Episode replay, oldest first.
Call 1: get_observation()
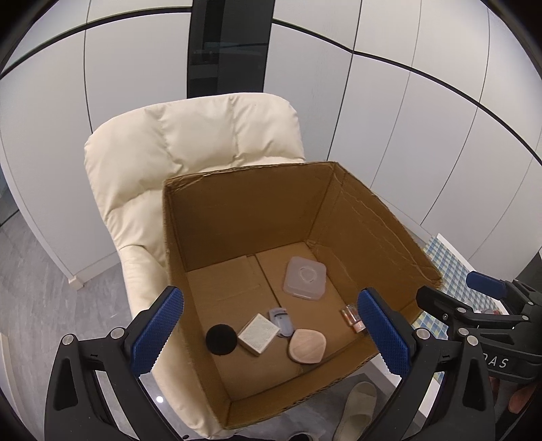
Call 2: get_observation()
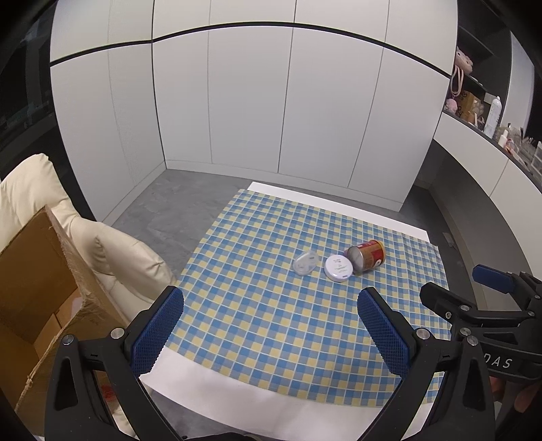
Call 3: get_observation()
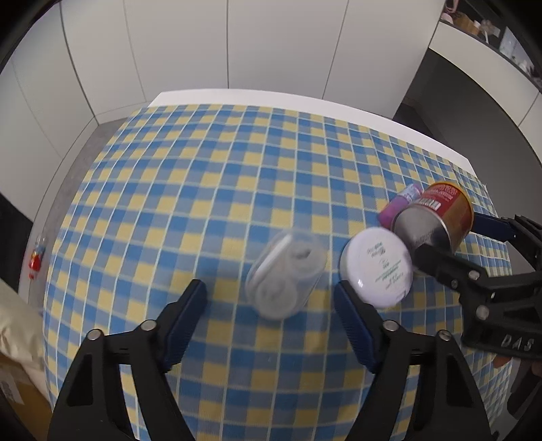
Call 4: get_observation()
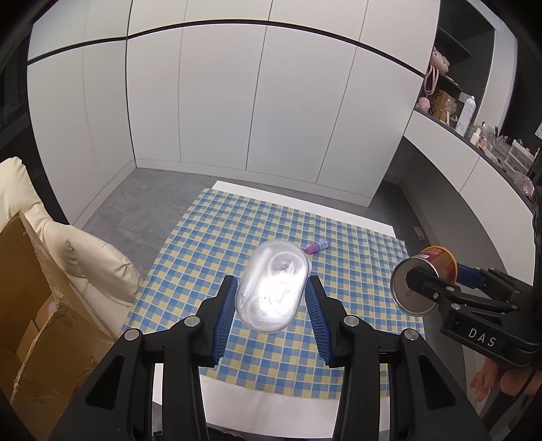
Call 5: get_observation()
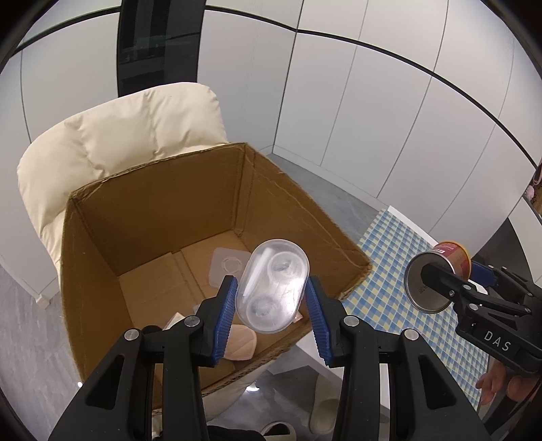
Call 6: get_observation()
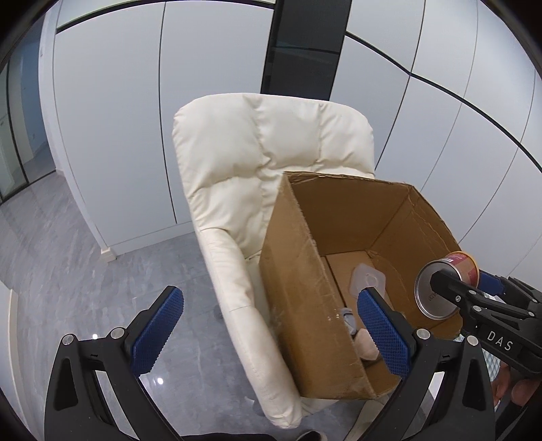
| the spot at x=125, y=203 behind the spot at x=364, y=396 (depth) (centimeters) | 58.9 |
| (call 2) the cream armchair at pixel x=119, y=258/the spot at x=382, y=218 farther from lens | spot at x=382, y=218 |
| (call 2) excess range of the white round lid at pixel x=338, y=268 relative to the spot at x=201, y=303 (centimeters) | 5.2 |
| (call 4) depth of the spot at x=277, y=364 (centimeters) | 27.6 |
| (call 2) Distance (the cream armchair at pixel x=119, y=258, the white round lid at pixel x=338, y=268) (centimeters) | 41.5 |
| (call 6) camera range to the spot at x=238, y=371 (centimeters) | 61.8 |
